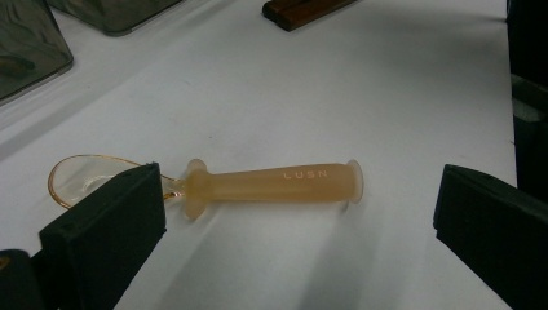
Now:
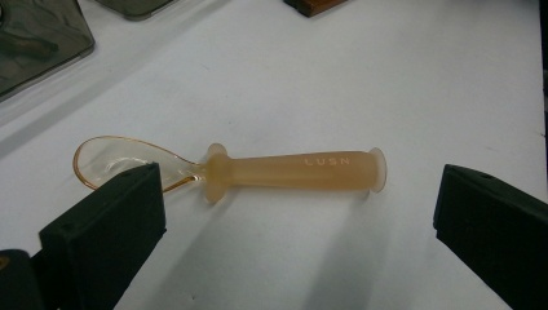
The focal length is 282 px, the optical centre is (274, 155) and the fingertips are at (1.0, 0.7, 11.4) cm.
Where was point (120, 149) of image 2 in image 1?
[98, 167]
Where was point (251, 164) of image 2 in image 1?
[231, 179]
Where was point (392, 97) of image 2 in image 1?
[370, 109]
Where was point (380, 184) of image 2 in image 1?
[358, 195]
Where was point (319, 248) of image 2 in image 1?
[300, 261]
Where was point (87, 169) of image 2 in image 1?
[62, 189]
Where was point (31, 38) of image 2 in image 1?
[7, 55]
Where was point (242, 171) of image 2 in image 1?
[222, 186]
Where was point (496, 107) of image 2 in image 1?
[469, 117]
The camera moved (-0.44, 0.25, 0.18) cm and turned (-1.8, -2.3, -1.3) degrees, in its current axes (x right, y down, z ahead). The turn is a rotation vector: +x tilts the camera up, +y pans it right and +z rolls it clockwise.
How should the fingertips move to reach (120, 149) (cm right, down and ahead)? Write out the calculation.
Match in image 1: (98, 167)
Lens distortion: small
Without the rotation = (98, 167) rotated by (1.8, 2.3, 1.3) degrees = (113, 154)
Shift in x = 113 - 120 = -7 px, too small to triangulate
Estimated depth ≈ 13.4 cm
Right of the camera = (x - centre x) × depth / focal length = (120 - 274) × 13.4 / 282 = -7.3 cm
Down from the camera = (y - centre y) × depth / focal length = (149 - 155) × 13.4 / 282 = -0.3 cm
Offset = (right, down, depth) - fingertips = (-7.3, -0.3, 13.4) - (1.0, 0.7, 11.4) = (-8.3, -1.0, 2.0) cm
Is that point where the fingertips would close? no
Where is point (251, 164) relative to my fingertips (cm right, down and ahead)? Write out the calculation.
Match in image 1: (231, 179)
Lens distortion: small
Without the rotation = (231, 179) rotated by (1.8, 2.3, 1.3) degrees = (242, 169)
Shift in x = 242 - 251 = -9 px, too small to triangulate
Estimated depth ≈ 12.5 cm
Right of the camera = (x - centre x) × depth / focal length = (251 - 274) × 12.5 / 282 = -1.0 cm
Down from the camera = (y - centre y) × depth / focal length = (164 - 155) × 12.5 / 282 = 0.4 cm
Offset = (right, down, depth) - fingertips = (-1.0, 0.4, 12.5) - (1.0, 0.7, 11.4) = (-2.0, -0.3, 1.1) cm
Is that point where the fingertips would close? maybe
